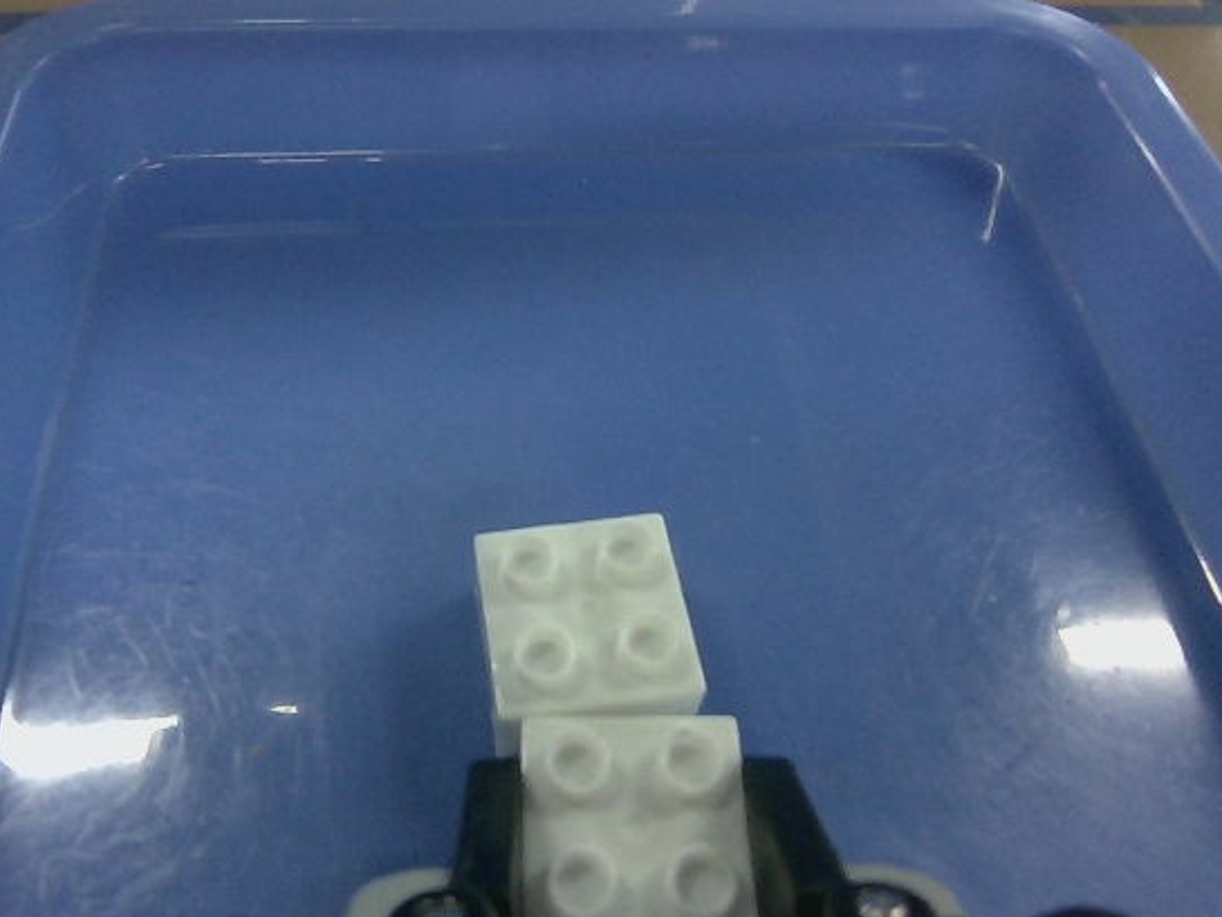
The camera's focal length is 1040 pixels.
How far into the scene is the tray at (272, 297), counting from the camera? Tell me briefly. Looks like 226 millimetres.
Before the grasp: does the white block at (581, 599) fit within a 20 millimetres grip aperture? no
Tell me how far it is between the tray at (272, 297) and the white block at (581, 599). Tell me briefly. Estimated: 106 millimetres.
